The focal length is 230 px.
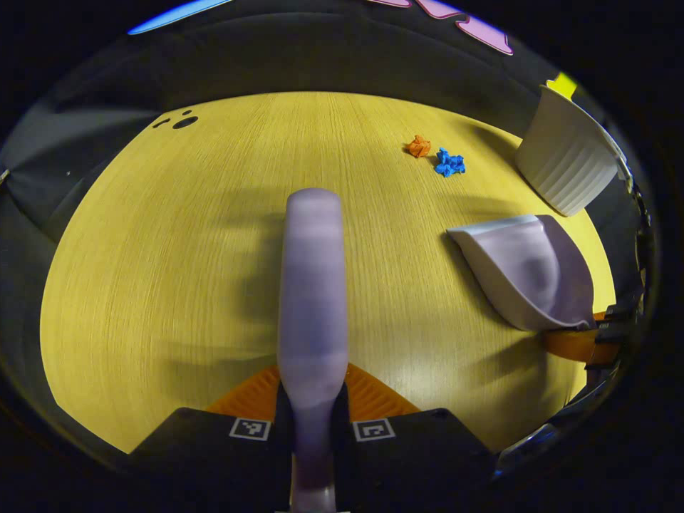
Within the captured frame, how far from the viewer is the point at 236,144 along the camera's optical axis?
27.7 cm

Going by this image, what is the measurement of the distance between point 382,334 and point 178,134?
0.50 m

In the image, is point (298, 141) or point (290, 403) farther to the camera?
point (298, 141)

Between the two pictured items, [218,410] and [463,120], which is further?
[463,120]

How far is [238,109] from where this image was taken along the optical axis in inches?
13.59

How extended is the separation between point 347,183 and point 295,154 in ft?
0.29

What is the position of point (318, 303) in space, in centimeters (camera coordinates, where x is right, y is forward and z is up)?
(-1.1, 11.3, -2.7)

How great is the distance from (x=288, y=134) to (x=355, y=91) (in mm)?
299

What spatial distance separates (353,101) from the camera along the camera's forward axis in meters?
0.39

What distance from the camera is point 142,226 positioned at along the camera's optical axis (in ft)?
0.65

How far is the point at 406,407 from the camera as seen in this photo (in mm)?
83

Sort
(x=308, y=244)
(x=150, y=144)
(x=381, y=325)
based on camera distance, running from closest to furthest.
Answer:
1. (x=308, y=244)
2. (x=381, y=325)
3. (x=150, y=144)

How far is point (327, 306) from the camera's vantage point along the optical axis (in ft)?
0.37

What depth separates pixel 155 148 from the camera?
27.3cm

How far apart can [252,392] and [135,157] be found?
49.0cm

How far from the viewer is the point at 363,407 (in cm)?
8.5

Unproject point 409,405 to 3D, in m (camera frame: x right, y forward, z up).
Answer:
(0.036, 0.084, -0.080)

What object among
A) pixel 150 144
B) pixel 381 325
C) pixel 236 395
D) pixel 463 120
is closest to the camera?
pixel 236 395

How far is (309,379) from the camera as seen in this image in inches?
3.74

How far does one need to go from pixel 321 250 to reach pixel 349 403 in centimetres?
9.4

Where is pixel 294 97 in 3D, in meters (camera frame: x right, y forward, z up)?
(-0.088, 0.384, 0.407)

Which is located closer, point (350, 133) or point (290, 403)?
point (290, 403)

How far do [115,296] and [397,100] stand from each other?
2.282ft
